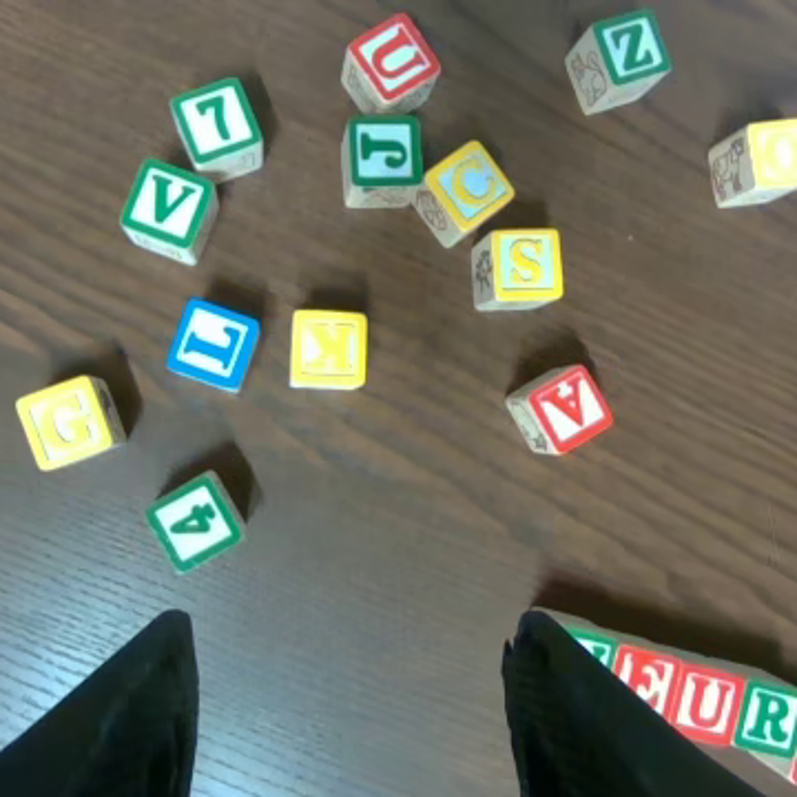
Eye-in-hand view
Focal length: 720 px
Input: how far left-right is the pale-yellow-topped cube seen at (328, 330) relative to the hand
(Unit: cm)
Output: 0.7 centimetres to the left
Input: Is the gripper going to be short of the pale-yellow-topped cube seen at (328, 330) even after moving 9.2 centimetres in the direction it points? (yes/no)
Output: yes
